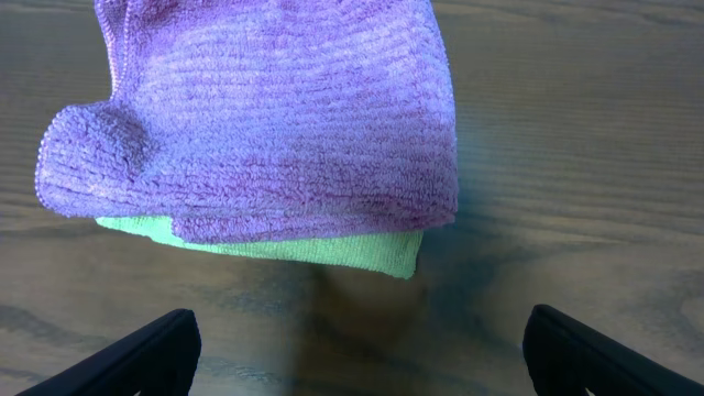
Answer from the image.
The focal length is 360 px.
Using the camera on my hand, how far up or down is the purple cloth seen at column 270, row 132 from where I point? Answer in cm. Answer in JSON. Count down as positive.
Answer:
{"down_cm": -3.1}
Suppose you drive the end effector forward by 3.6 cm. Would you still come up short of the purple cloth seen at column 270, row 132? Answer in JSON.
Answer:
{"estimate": true}
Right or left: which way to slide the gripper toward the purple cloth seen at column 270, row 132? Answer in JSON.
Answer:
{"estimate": "left"}
